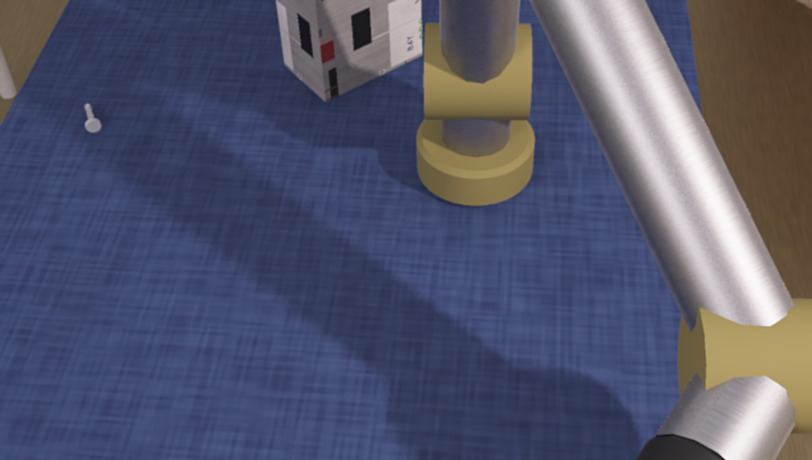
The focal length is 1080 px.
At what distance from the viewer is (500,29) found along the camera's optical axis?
0.683 m

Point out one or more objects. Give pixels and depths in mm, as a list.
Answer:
- bolt (91, 121): 860 mm

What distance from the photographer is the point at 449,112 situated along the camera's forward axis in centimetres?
74.8

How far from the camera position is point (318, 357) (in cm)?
70.6

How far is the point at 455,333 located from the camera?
28.23 inches

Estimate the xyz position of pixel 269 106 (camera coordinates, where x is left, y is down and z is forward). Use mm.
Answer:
(111, -100, 885)

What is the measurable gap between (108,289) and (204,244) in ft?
0.242

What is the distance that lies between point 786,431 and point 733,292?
6.9cm

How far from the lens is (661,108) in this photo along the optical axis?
1.701 feet

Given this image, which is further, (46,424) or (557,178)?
(557,178)

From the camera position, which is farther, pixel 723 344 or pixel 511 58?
pixel 511 58

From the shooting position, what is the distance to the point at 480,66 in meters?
0.713

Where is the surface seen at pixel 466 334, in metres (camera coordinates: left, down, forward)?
(-0.040, 0.069, 0.716)

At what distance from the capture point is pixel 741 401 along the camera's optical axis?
1.635 ft

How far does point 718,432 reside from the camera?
0.489 metres

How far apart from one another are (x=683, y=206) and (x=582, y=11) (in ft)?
0.346

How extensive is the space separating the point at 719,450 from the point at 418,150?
374mm

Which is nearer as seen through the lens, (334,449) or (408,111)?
(334,449)
